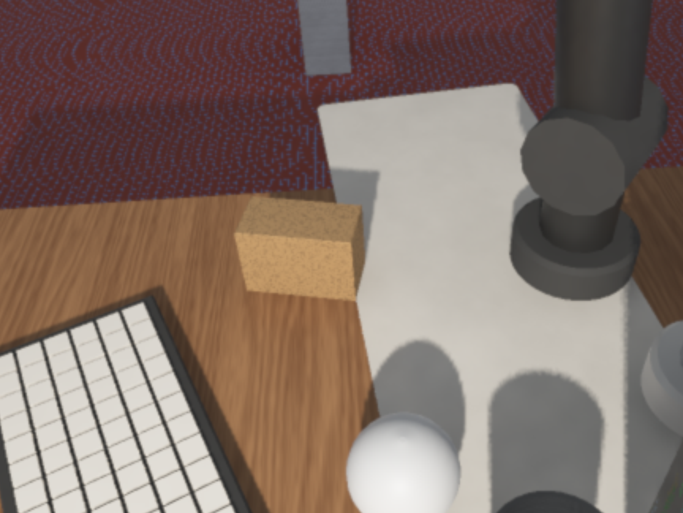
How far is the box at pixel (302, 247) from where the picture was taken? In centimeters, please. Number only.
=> 54
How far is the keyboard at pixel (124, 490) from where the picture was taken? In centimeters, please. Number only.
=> 44
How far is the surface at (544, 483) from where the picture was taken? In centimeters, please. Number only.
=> 44
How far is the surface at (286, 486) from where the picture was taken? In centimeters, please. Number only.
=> 46
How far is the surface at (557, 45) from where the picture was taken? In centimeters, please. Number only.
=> 46
